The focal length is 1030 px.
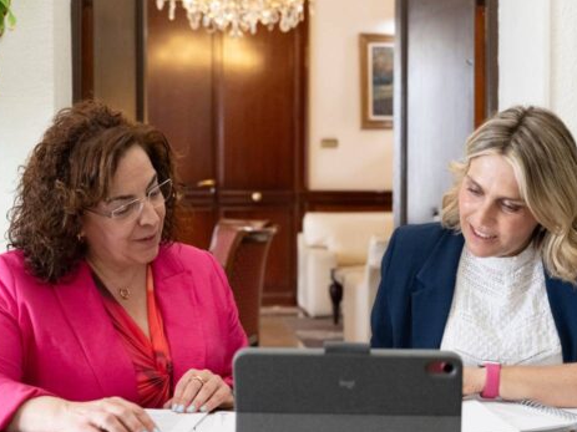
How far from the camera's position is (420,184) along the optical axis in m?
4.37

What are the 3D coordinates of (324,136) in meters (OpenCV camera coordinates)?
(0.34, -0.74, 9.63)

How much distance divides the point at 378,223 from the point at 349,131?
1199 millimetres

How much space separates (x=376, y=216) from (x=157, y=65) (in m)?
2.41

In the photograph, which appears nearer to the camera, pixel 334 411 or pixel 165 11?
pixel 334 411

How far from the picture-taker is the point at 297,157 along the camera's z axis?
9599mm

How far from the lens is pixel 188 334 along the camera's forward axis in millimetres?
2081

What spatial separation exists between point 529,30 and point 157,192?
2.13m

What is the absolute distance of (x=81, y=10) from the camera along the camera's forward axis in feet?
11.9

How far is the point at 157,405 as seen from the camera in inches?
78.7

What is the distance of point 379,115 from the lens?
31.8ft

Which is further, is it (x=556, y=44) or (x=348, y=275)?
(x=348, y=275)

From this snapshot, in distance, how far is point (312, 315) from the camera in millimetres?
8733

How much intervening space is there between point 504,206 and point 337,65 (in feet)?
25.1

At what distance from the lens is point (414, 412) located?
1.20 m

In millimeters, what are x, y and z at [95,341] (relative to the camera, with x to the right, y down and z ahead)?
(-364, 237, 1945)

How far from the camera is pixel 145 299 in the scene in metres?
2.11

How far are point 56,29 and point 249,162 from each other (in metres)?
6.10

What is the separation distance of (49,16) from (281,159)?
6.19 meters

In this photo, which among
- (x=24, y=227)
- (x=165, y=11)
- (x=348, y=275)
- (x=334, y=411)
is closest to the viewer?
(x=334, y=411)

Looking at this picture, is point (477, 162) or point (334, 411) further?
point (477, 162)

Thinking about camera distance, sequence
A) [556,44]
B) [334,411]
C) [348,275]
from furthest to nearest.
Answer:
[348,275] → [556,44] → [334,411]

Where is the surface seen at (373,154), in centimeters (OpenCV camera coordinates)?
(79, -57, 966)
